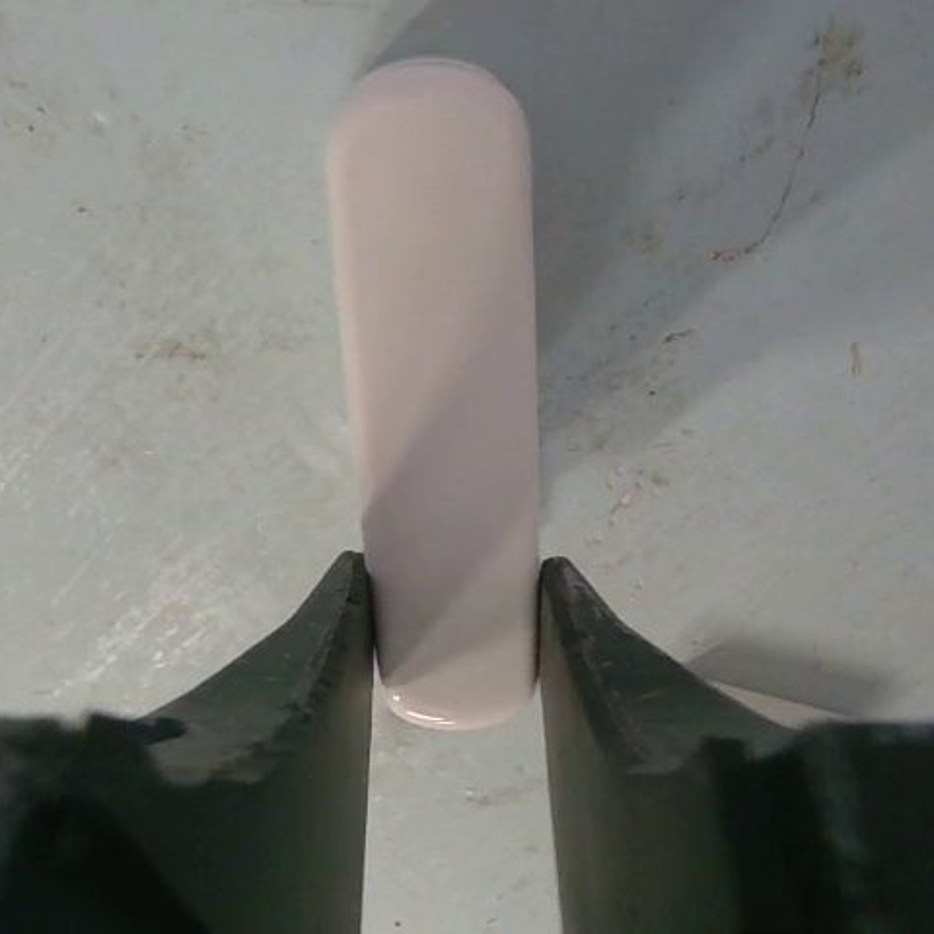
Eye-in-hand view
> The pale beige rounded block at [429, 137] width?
around 2.8 cm
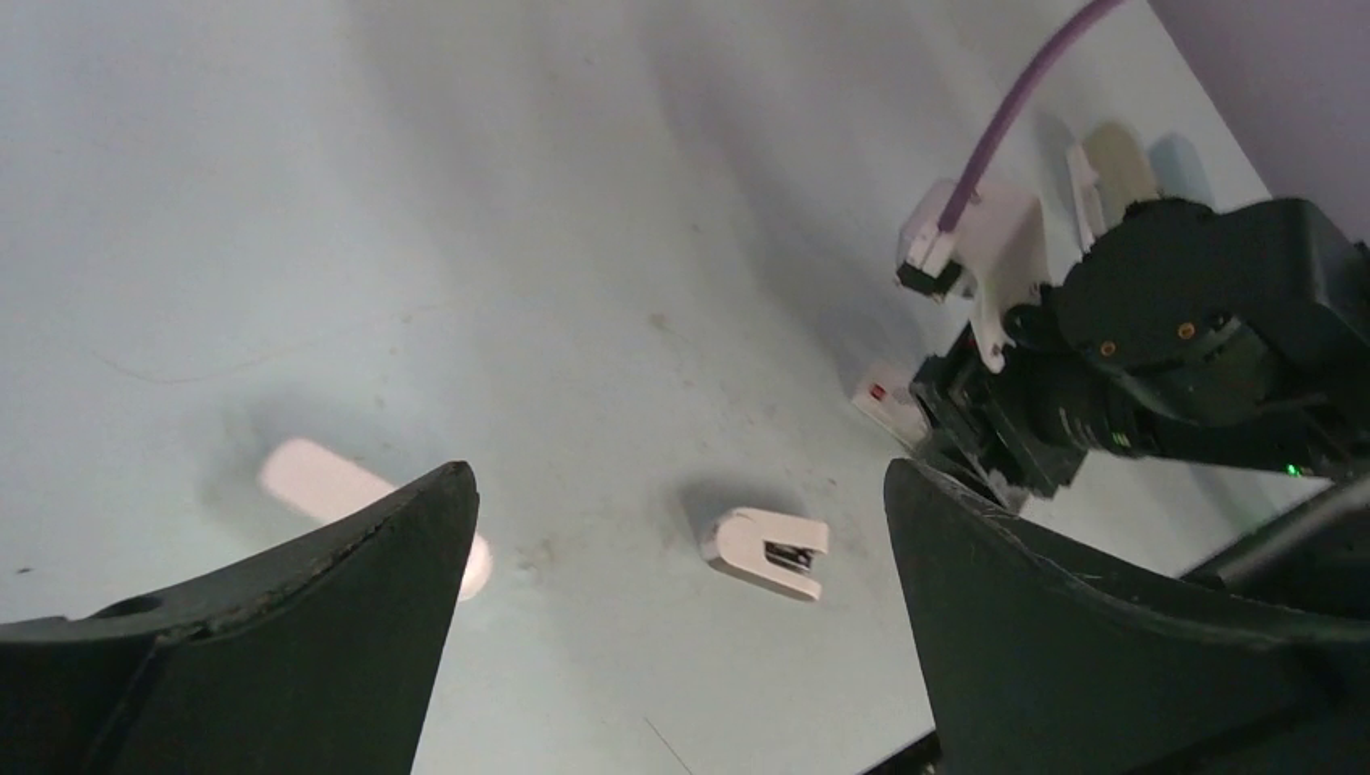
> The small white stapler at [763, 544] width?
around 3.8 cm
